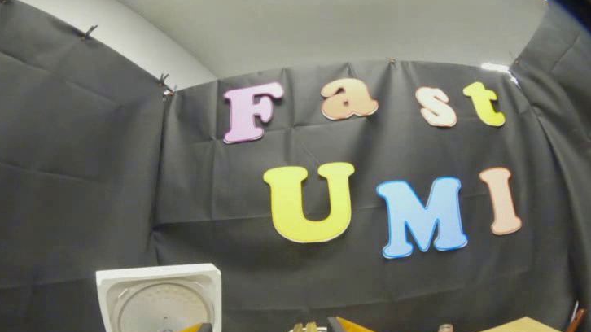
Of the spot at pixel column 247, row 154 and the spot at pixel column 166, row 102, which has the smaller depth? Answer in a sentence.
Of the spot at pixel column 166, row 102 and the spot at pixel column 247, row 154, the one nearer the lens is the spot at pixel column 247, row 154.

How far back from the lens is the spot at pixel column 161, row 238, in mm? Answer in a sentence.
The distance between the lens and the spot at pixel column 161, row 238 is 1008 mm.

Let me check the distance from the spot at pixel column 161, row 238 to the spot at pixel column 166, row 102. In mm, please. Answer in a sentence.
The distance from the spot at pixel column 161, row 238 to the spot at pixel column 166, row 102 is 917 mm.

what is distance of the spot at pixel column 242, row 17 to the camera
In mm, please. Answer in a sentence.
The spot at pixel column 242, row 17 lies at roughly 2318 mm from the camera.

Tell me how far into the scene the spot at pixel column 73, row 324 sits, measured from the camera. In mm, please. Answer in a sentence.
From where the picture was taken, the spot at pixel column 73, row 324 is about 456 mm away.

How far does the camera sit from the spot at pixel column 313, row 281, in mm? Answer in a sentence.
The range from the camera to the spot at pixel column 313, row 281 is 868 mm.

